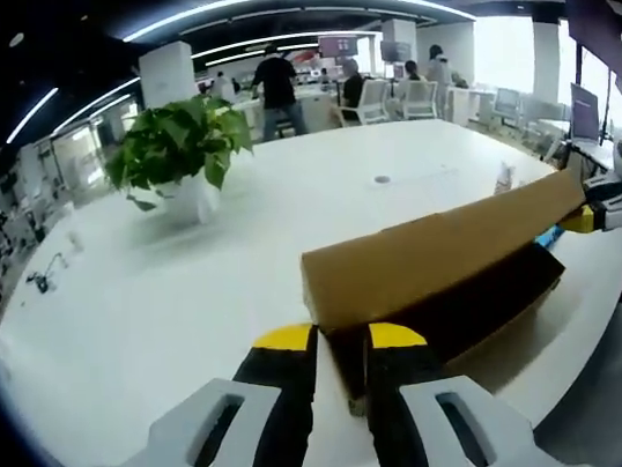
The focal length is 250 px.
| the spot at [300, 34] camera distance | 471.3 cm |
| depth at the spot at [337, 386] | 23.0 cm |
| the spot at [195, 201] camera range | 52.0 cm |
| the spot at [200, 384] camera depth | 24.2 cm |
